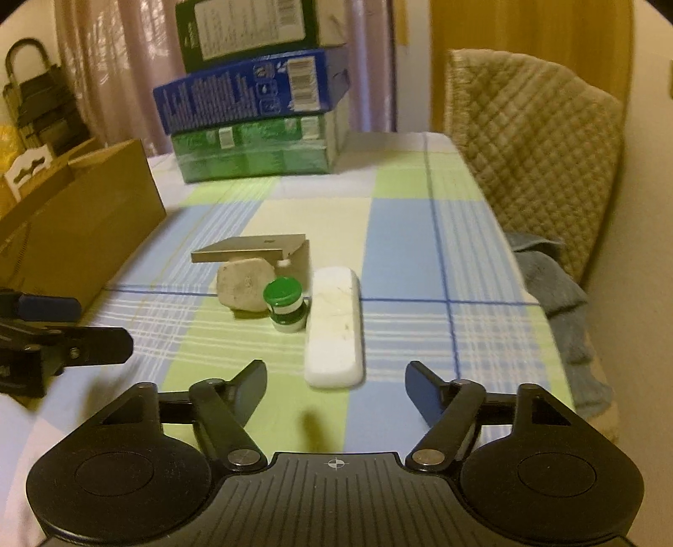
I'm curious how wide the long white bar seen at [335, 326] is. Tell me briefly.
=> Close to 4.1 centimetres.
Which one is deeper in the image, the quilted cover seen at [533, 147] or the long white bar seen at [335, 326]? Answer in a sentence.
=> The more distant is the quilted cover.
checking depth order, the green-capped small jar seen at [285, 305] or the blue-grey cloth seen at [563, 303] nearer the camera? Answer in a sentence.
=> The green-capped small jar is closer.
